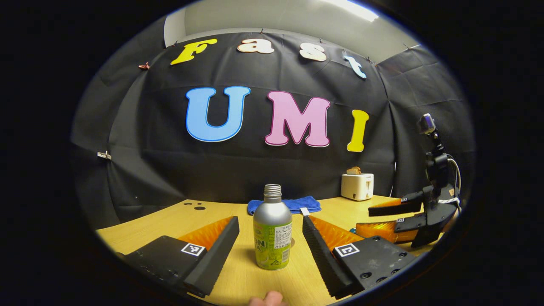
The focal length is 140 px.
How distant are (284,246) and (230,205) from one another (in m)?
0.519

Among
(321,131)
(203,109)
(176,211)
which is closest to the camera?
(176,211)

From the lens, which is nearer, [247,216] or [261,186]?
[247,216]

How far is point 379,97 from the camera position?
0.744 m

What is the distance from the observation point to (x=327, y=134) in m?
0.718

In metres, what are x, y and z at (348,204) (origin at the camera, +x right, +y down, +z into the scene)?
(0.384, 0.286, 0.600)

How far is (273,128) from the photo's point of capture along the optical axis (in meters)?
0.654

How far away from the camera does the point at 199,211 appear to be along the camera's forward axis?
0.491 m

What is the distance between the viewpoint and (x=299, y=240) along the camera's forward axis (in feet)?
0.935

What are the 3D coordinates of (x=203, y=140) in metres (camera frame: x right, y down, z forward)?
(-0.344, -0.086, 0.600)

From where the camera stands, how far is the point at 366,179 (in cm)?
62.2

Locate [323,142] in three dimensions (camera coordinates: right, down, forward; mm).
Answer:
(258, -79, 695)

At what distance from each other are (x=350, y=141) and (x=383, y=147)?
334 millimetres

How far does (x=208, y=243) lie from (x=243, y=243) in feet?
0.881

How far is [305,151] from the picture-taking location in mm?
689

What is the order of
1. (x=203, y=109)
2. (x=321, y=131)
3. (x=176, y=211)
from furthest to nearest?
(x=321, y=131)
(x=203, y=109)
(x=176, y=211)

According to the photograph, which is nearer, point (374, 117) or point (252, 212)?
point (252, 212)

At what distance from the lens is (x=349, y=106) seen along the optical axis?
725mm

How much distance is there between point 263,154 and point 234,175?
185 mm

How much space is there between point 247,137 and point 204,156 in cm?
24.1

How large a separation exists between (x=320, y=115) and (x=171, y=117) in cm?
80.8

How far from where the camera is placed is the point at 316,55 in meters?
0.657
